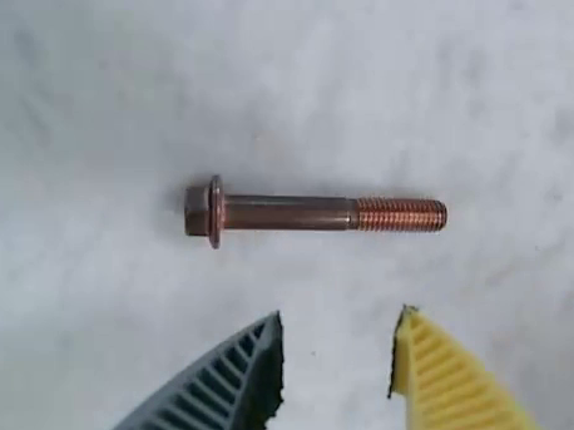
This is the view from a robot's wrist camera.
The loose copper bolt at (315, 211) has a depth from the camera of 172 millimetres.
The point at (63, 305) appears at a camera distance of 177 millimetres.
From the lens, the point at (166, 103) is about 171 millimetres away.
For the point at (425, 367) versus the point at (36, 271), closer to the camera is the point at (425, 367).
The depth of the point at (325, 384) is 187 millimetres.
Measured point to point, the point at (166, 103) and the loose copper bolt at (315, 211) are 55 millimetres apart.
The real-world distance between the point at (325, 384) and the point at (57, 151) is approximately 111 millimetres.
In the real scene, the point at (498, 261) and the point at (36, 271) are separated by 146 millimetres, point to point.
